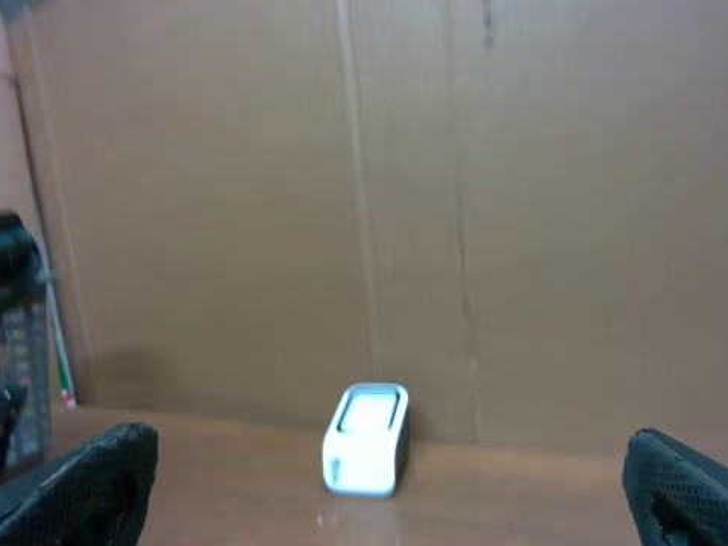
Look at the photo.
(1) So is the surface at [202, 84] further from the camera than 15 inches, would you say? Write 1 for yes and 0 for no.
Solution: 1
(2) Can you tell how far the surface at [342, 82] is from the camera (inches)? Digits only.
Solution: 27.1
(3) Need to know if the surface at [461, 26] is further from the camera than the surface at [712, 123]. Write 1 for yes and 0 for no.
Solution: 1
